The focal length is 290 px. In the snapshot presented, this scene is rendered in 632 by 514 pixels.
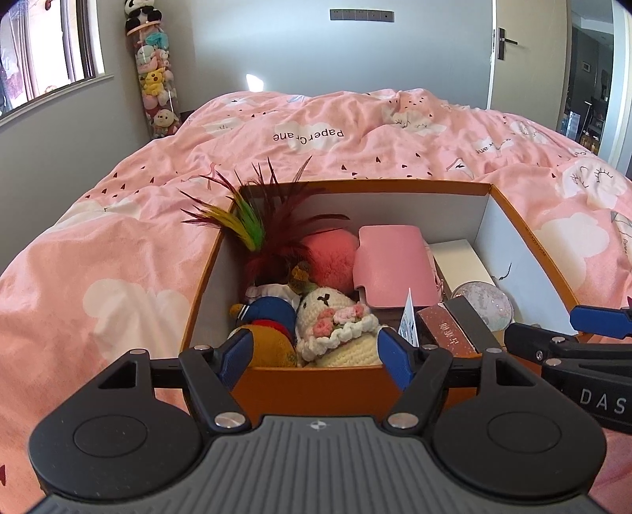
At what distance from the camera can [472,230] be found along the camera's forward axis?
34.6 centimetres

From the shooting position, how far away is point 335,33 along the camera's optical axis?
1571mm

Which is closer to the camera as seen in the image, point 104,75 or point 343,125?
point 343,125

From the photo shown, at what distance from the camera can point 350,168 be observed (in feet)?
1.825

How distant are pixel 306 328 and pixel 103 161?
190.9 cm

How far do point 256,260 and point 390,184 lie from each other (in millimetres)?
165

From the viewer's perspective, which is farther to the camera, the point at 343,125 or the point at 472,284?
the point at 343,125

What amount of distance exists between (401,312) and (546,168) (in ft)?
1.815

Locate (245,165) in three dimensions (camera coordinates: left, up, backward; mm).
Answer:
(149, 206, -580)

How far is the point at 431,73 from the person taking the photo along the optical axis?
167.7 cm

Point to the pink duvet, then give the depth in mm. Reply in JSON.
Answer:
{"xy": [118, 253], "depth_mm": 308}

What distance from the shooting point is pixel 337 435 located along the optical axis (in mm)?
55

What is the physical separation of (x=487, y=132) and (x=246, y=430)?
977 millimetres

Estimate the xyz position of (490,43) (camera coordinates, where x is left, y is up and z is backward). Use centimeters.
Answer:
(-124.9, 159.3, -139.4)

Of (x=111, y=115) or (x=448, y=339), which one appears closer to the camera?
(x=448, y=339)

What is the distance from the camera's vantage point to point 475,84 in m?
1.651

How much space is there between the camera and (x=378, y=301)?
10.16 inches

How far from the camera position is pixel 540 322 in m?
0.215
